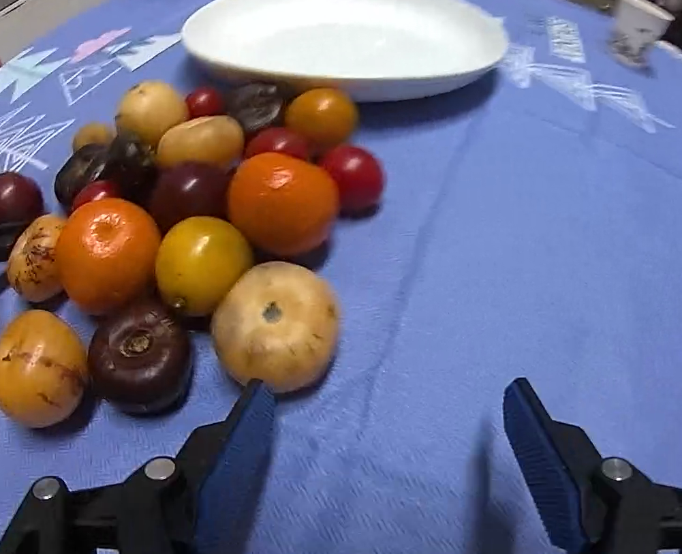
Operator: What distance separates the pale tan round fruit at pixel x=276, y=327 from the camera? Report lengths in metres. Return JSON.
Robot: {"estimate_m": 0.130}
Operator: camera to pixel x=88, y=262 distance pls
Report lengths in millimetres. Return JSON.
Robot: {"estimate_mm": 137}
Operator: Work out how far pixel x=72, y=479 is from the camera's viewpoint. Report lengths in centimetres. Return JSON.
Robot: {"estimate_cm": 11.7}
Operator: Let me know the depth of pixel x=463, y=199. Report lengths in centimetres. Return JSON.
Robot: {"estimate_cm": 20.5}
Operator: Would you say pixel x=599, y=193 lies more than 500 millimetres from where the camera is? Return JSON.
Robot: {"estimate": false}
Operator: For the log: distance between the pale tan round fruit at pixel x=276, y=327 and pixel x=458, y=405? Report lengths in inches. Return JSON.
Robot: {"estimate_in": 2.7}
